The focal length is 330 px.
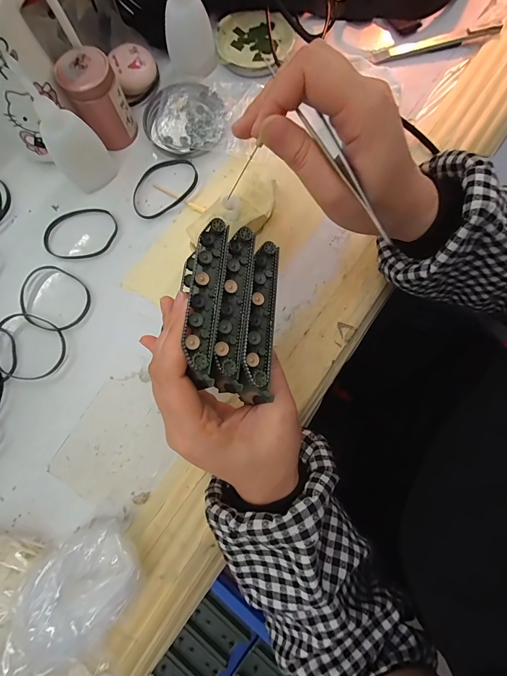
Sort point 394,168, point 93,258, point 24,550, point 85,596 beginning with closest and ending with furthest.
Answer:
1. point 394,168
2. point 85,596
3. point 24,550
4. point 93,258

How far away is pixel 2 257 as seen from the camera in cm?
30.5

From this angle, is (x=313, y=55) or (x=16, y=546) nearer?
(x=313, y=55)

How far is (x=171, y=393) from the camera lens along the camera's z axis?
17.3 cm

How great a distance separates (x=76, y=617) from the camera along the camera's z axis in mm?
206

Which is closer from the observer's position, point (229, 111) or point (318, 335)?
point (318, 335)

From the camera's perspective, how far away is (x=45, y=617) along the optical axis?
20.1cm

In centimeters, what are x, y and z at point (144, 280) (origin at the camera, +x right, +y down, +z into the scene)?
(-9.9, -5.2, 29.7)

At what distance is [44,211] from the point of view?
31.4 cm

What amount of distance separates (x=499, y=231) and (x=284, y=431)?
0.18 metres

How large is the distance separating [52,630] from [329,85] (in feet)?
1.14

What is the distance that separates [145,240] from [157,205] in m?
0.04

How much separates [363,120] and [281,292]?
14.7 centimetres

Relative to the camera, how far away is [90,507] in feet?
0.86

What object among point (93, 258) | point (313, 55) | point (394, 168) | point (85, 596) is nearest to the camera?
point (313, 55)

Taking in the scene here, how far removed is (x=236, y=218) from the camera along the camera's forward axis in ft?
0.88

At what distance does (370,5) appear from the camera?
1.065 feet

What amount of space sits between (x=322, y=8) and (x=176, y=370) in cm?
40.8

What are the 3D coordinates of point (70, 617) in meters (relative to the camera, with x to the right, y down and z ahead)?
(-0.115, 0.175, 0.205)

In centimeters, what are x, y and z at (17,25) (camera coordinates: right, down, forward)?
(-17.3, -22.8, 23.9)

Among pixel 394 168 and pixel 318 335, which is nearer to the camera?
pixel 394 168

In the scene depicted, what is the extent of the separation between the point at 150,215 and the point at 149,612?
32.5cm

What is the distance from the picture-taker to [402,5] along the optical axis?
1.057 ft
